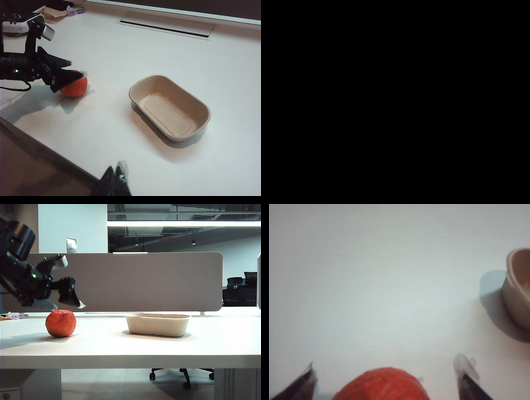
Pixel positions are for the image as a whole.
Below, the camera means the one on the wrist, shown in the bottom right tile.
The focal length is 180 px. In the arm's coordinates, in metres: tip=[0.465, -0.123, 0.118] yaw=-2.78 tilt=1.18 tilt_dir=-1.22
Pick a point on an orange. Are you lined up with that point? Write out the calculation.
Orange: at (383, 385)
Spot straight below the gripper: (385, 385)
Error right in the image ~ -0.001 m
Error up in the image ~ 0.000 m
Image right, in the arm's axes = (cos(yaw), sin(yaw)) = (cos(-2.78), sin(-2.78)) = (-0.935, -0.354)
Image up, in the arm's axes = (-sin(yaw), cos(yaw)) = (0.354, -0.935)
Move = error right * image right + error up * image up = -0.001 * (-0.935, -0.354) + 0.000 * (0.354, -0.935) = (0.001, 0.000) m
New position = tip + move = (0.465, -0.123) + (0.001, 0.000) = (0.466, -0.123) m
Distance to move = sqrt(0.001**2 + 0.000**2) = 0.001 m
Lined up (within 0.02 m)? 0.001 < 0.02, so yes
